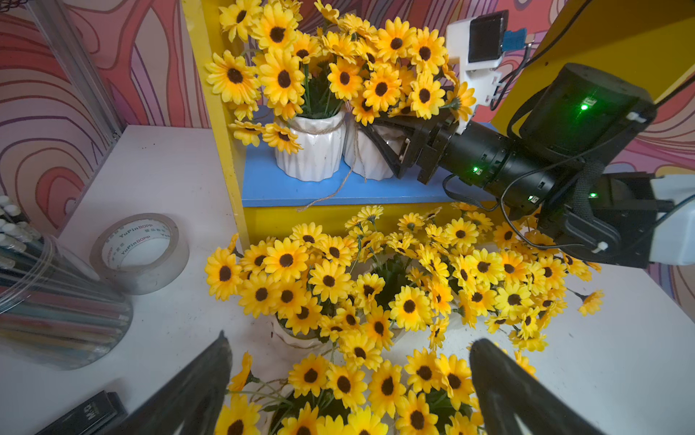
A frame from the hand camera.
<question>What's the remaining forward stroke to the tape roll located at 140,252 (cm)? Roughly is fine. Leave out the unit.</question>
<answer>24</answer>
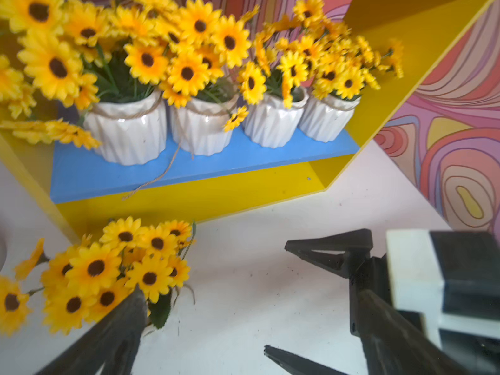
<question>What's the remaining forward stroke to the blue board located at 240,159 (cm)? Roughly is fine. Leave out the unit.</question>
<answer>24</answer>
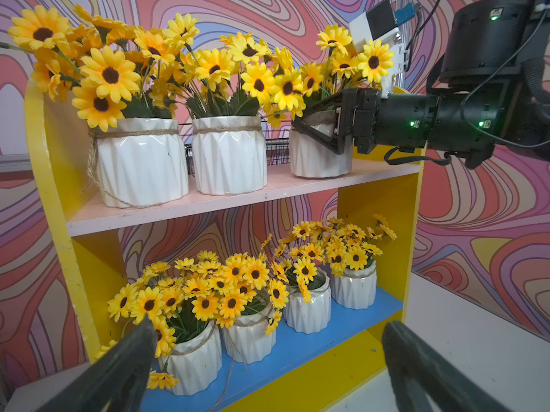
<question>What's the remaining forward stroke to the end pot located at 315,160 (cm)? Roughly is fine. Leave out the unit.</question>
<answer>24</answer>
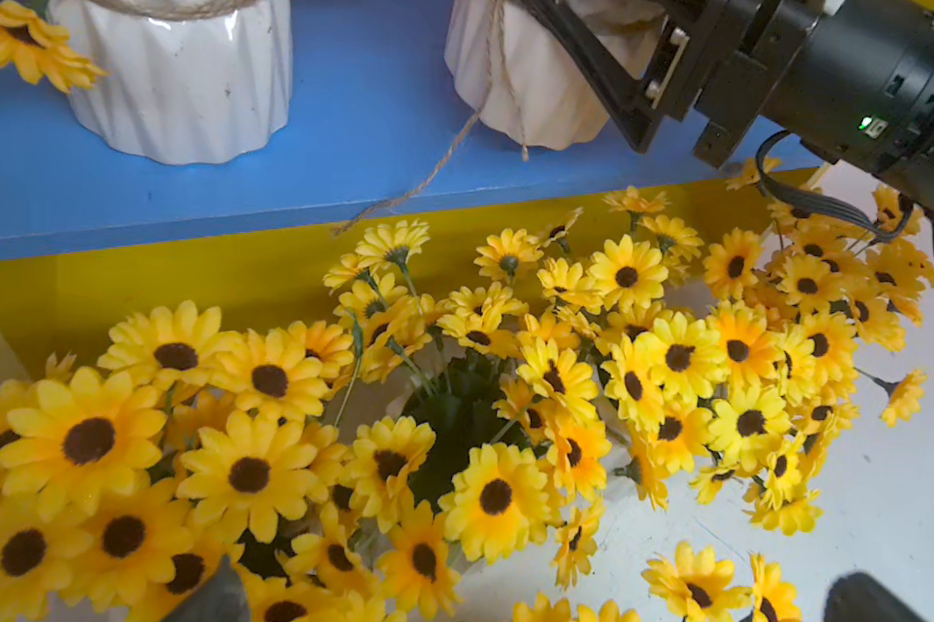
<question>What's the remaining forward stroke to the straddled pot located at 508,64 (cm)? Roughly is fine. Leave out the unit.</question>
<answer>19</answer>
